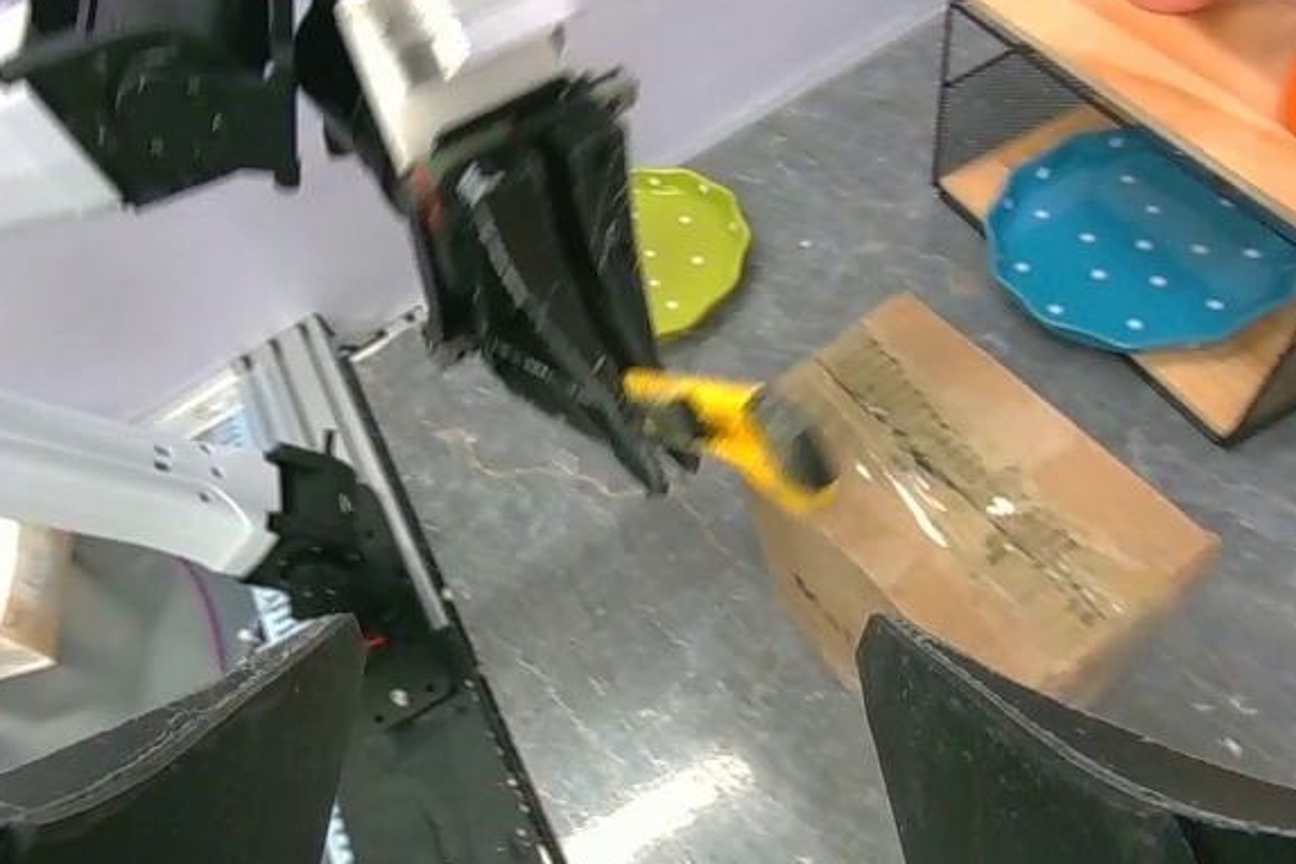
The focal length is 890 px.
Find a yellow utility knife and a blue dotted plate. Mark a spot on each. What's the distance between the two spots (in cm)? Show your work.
Yellow utility knife: pixel (747, 426), depth ≈ 23.5 cm
Blue dotted plate: pixel (1125, 252), depth ≈ 59.6 cm
Offset across the image ≈ 34.6 cm
Depth offset = 59.6 - 23.5 = 36.1 cm
Total distance = sqrt(offset across the image^2 + depth offset^2) = sqrt(34.6^2 + 36.1^2) = 50.0 cm
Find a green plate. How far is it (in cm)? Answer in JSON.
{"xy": [693, 229], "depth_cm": 73.3}
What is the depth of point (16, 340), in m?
0.711
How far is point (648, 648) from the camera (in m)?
0.578
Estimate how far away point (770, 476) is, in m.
0.234
